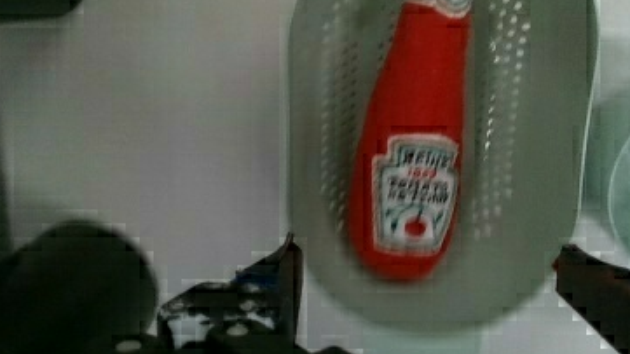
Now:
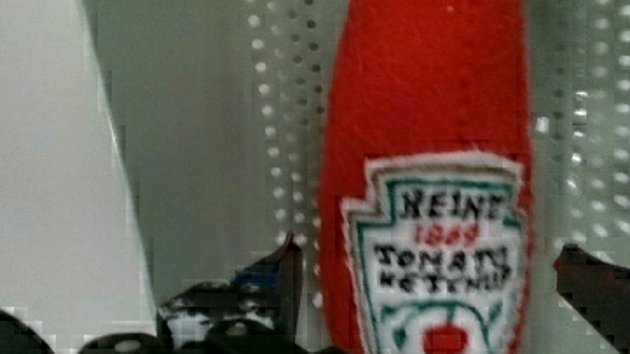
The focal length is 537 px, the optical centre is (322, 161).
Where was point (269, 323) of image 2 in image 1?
on the gripper
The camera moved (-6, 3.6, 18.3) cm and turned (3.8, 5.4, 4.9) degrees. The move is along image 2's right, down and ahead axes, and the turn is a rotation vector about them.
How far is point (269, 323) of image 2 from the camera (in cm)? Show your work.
In image 1: it moves with the camera, so can't triangulate
Depth ≈ 10.8 cm
